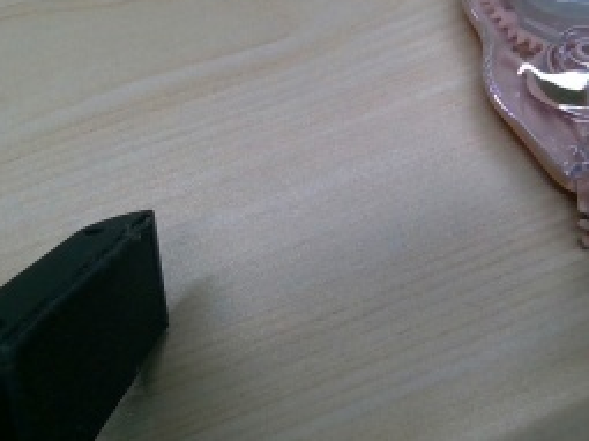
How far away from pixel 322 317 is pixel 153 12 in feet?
0.319

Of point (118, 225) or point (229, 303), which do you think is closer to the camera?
point (118, 225)

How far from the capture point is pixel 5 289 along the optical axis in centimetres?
6.8

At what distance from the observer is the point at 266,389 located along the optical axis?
97mm

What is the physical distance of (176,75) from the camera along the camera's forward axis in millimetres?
130

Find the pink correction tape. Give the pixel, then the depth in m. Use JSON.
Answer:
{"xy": [571, 56], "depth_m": 0.108}

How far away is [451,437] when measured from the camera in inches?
3.49

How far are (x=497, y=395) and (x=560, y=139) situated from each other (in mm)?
56

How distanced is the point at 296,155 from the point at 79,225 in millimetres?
50

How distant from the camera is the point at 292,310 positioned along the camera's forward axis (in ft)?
0.335

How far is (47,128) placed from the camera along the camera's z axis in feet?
0.420

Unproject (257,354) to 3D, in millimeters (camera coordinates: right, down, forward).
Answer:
(-7, 26, 100)

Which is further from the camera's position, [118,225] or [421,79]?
[421,79]

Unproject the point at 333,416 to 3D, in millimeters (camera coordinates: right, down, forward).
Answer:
(7, 36, 93)

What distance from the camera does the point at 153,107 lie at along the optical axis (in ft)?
0.417

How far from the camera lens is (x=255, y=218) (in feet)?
0.366

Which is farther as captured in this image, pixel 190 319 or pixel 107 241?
pixel 190 319
